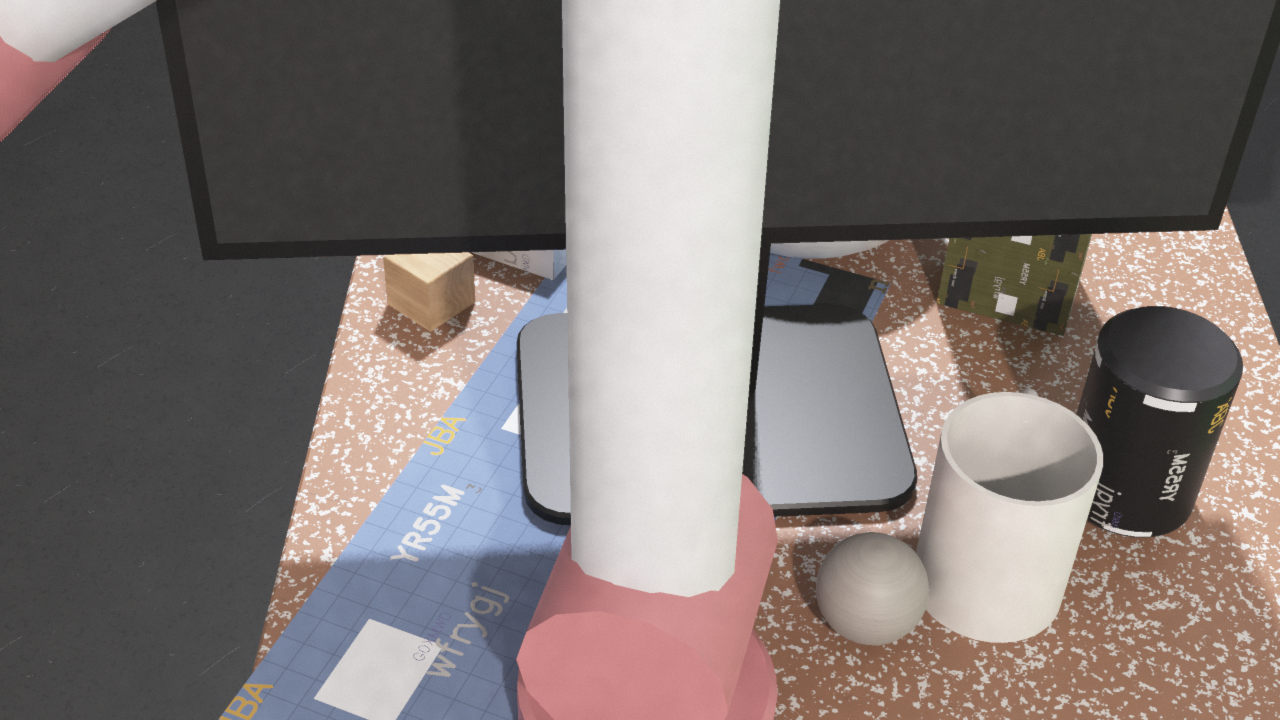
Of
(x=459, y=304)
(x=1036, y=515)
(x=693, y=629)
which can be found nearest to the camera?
(x=693, y=629)

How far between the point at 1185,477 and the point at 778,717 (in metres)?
0.26

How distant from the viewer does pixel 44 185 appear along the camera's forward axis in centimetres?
260.3

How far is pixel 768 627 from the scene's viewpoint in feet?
2.84

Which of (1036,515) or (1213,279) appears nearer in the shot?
(1036,515)

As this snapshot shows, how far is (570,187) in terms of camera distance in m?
0.59

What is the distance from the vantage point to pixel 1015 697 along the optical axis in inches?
33.01

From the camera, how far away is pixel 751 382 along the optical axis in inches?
38.46

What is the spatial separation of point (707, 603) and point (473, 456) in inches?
10.83

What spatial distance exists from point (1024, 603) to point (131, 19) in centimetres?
249.7

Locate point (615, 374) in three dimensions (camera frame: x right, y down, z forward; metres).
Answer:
(-0.009, 0.005, 0.625)

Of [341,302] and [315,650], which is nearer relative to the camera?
[315,650]

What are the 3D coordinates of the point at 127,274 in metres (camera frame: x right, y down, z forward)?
(-0.746, -0.124, 2.449)

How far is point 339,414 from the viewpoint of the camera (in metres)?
0.97

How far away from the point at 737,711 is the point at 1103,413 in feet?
0.84

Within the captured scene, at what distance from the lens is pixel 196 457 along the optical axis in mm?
2179

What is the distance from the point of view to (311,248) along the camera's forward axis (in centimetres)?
87.2
